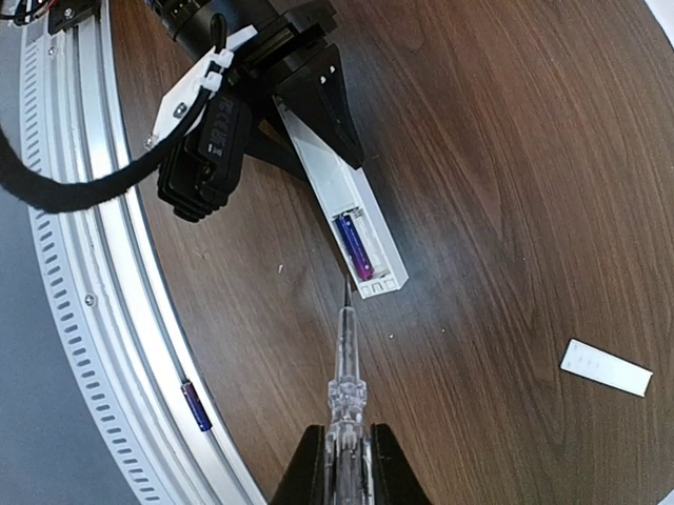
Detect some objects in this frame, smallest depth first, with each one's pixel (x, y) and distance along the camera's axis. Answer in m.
1. purple battery: [344, 224], 0.229 m
2. purple battery: [189, 391], 0.257 m
3. silver aluminum rail: [126, 348], 0.258 m

